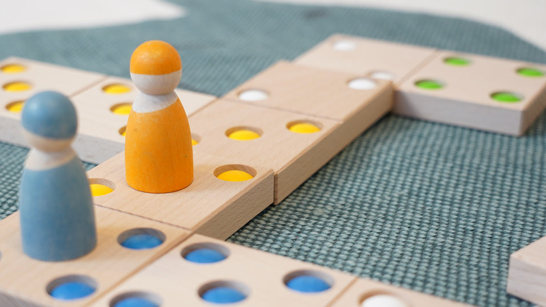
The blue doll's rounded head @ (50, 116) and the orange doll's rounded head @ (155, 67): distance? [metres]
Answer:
0.065 m
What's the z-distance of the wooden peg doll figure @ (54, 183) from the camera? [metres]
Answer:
0.431 m
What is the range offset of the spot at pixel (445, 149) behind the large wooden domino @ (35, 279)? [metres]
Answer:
0.159 m
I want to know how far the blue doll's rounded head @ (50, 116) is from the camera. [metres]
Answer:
0.419 m
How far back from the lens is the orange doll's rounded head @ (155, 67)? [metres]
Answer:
0.469 m
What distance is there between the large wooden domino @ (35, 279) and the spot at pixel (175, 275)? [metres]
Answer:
0.052 m
